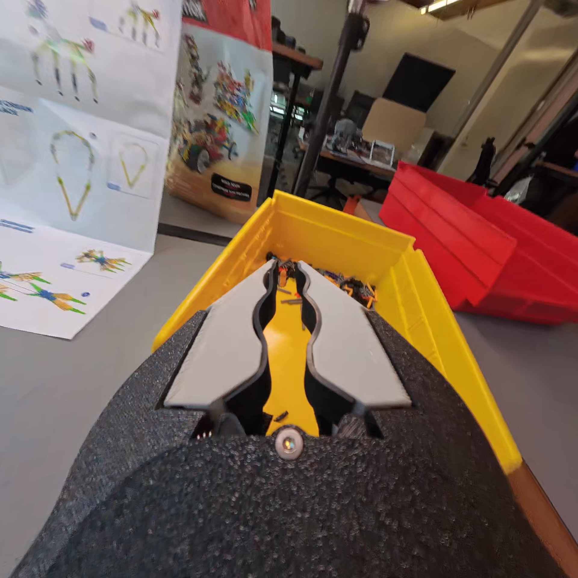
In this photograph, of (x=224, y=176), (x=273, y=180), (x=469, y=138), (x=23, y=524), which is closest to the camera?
(x=23, y=524)

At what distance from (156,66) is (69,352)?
12.26 inches

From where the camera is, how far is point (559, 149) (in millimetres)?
2089

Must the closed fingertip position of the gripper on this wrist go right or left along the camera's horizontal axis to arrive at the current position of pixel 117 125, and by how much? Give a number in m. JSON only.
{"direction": "left", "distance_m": 0.200}

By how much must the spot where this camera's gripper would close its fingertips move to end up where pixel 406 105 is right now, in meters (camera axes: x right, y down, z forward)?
(0.693, -1.068, 1.280)

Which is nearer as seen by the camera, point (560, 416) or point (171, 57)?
point (560, 416)

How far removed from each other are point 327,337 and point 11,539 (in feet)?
0.687

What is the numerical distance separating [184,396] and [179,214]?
0.428 meters

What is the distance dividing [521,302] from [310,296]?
0.307m

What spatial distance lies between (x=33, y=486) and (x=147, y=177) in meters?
0.303

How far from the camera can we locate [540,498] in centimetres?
18.1

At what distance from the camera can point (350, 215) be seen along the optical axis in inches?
13.50

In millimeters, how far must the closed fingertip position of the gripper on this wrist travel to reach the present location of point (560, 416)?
328

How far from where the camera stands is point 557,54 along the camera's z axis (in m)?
3.027

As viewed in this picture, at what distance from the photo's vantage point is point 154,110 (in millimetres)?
284

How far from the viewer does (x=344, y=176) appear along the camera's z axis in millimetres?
1730

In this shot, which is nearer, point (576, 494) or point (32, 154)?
point (576, 494)

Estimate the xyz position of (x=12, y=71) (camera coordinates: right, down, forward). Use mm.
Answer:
(-285, -225, 251)

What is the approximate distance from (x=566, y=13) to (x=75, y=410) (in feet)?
18.013

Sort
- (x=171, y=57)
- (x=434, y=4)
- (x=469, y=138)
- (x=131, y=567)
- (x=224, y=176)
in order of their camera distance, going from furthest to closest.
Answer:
(x=469, y=138), (x=434, y=4), (x=224, y=176), (x=171, y=57), (x=131, y=567)

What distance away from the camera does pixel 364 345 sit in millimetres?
81

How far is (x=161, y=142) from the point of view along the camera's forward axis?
11.68 inches

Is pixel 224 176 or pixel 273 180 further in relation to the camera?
pixel 273 180

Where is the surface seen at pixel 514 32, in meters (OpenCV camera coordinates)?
(2.790, -3.170, 2.999)

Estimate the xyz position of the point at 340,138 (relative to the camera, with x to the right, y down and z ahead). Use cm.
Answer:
(33.9, -98.2, 158.4)

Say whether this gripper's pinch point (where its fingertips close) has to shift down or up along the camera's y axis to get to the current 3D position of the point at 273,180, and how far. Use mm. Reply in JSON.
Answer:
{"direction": "up", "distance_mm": 841}

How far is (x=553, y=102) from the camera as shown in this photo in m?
3.151
